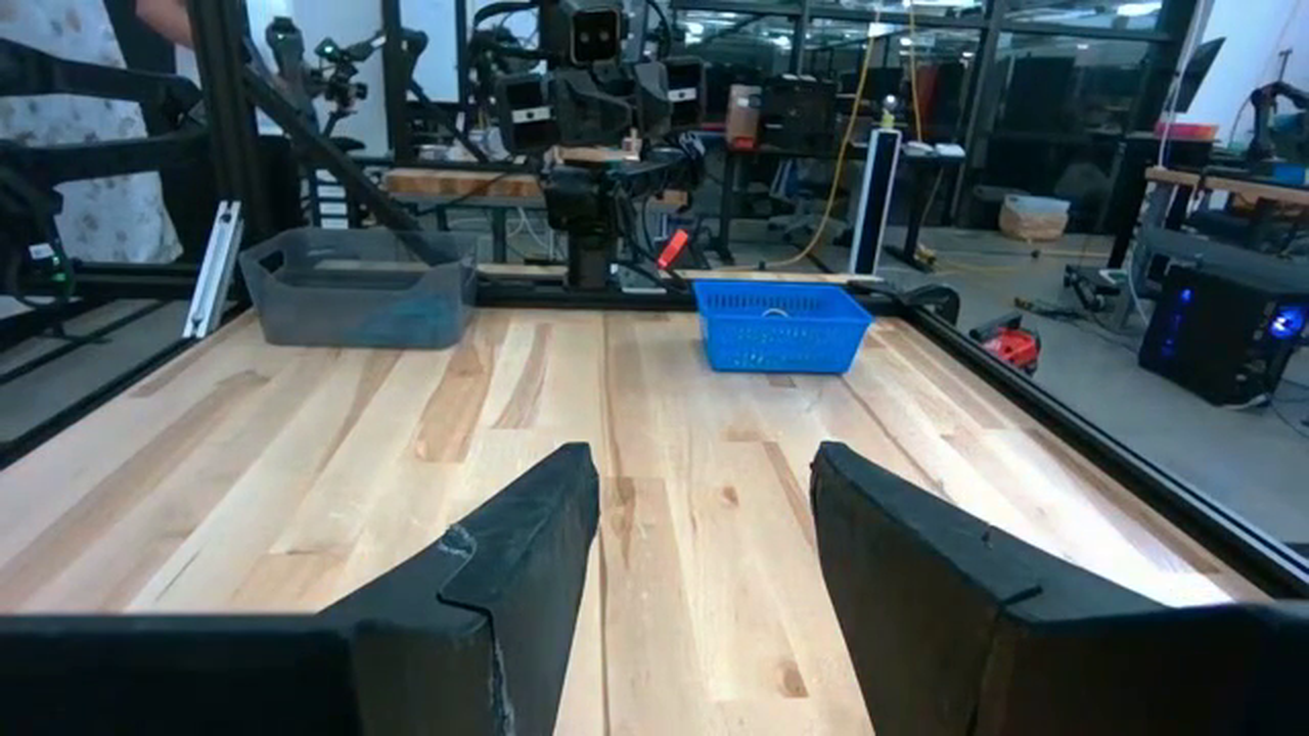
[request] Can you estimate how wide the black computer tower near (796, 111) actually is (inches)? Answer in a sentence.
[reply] The real-world width of the black computer tower near (796, 111) is close to 15.3in.
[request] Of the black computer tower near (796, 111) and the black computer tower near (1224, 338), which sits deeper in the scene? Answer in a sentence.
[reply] Between the black computer tower near (796, 111) and the black computer tower near (1224, 338), the one lying at greater depth is the black computer tower near (796, 111).
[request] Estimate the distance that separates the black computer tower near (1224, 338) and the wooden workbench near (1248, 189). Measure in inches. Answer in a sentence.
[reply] Taking depth into account, the black computer tower near (1224, 338) and the wooden workbench near (1248, 189) are 30.2in apart.
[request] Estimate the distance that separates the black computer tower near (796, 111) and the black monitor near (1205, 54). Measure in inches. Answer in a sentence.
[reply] The black computer tower near (796, 111) and the black monitor near (1205, 54) sit about 79.8in from each other.
